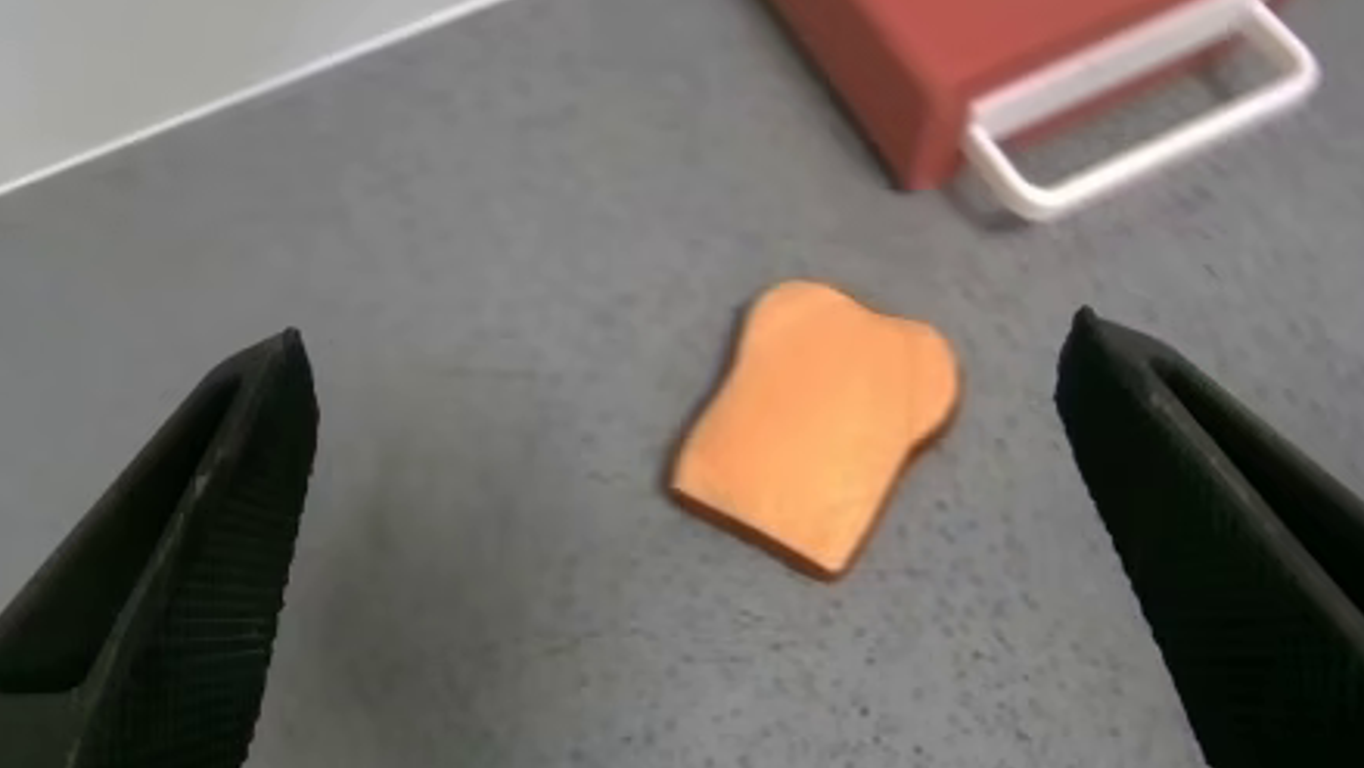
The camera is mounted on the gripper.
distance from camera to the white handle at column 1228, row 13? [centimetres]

44.2

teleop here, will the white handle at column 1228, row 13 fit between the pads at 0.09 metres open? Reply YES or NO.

YES

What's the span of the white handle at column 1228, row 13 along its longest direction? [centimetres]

15.3

